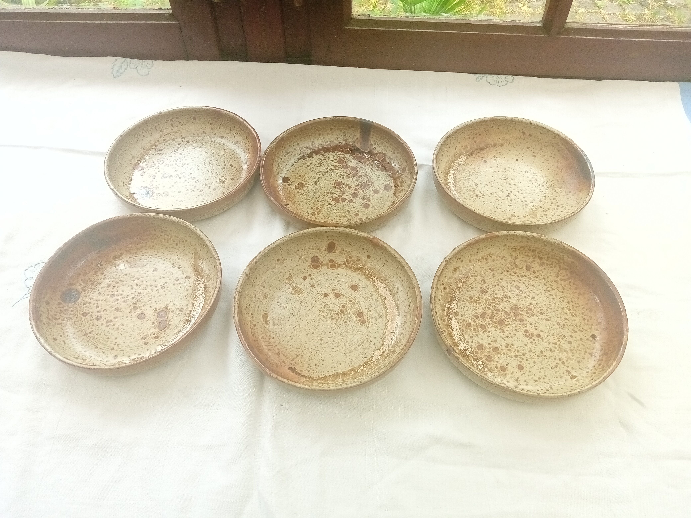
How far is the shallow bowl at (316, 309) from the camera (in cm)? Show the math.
Edges: (233, 306), (422, 306)
True size ≈ 20.5 cm
Size in pixels = 422 - 233 = 189 px
Focal length ≈ 560 px
Depth = focal length * true size / size in pixels = 560 * 20.5 / 189 = 60.7 cm
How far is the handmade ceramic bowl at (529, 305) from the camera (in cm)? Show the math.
Edges: (432, 315), (626, 315)
True size ≈ 21.0 cm
Size in pixels = 626 - 432 = 194 px
Depth = focal length * true size / size in pixels = 560 * 21.0 / 194 = 60.6 cm
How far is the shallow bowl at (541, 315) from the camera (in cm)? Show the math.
Edges: (432, 315), (626, 315)
True size ≈ 21.0 cm
Size in pixels = 626 - 432 = 194 px
Depth = focal length * true size / size in pixels = 560 * 21.0 / 194 = 60.6 cm
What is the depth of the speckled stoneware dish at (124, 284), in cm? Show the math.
Edges: (29, 296), (219, 296)
True size ≈ 21.0 cm
Size in pixels = 219 - 29 = 190 px
Depth = focal length * true size / size in pixels = 560 * 21.0 / 190 = 61.9 cm
